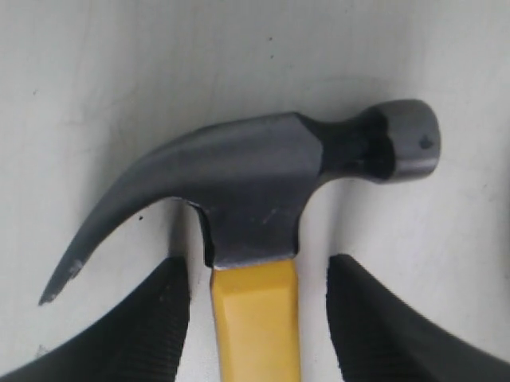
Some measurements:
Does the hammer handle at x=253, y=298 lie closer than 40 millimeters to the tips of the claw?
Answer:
yes
